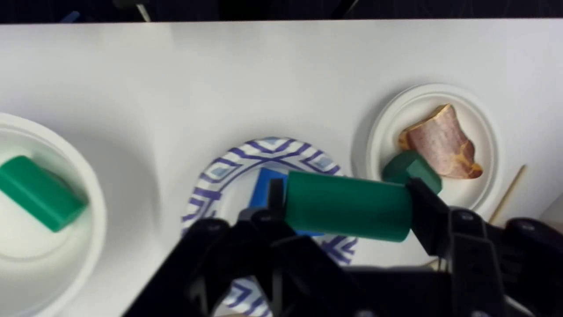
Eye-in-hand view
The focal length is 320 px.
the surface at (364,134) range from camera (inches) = 12.7
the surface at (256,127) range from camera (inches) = 12.0
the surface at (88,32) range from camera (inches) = 10.9
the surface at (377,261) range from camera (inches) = 12.8
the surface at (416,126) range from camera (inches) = 12.5
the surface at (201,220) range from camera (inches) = 4.6
